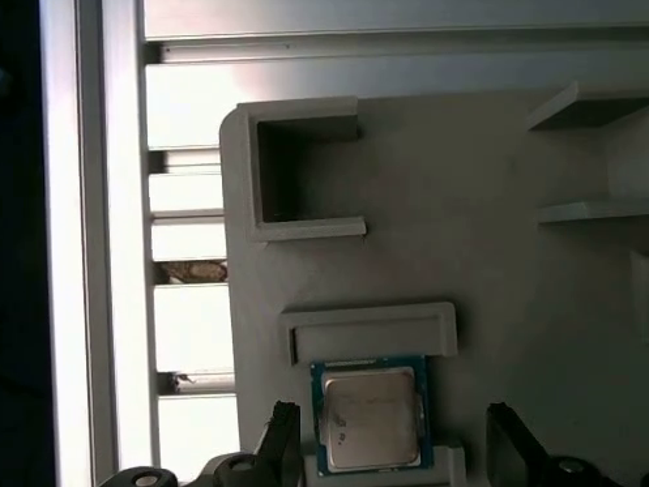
i need the depth for the grey holder plate seen at (487, 244)
A: 17.8 cm
B: 9.8 cm
A
Roughly how far is the cpu seen at (370, 418) from the grey holder plate seen at (487, 244) in the actual scene?
A: 7.1 cm
B: 3.6 cm
C: 1.8 cm
A
depth from camera for the cpu seen at (370, 418)
A: 27.8 cm
B: 16.7 cm
B
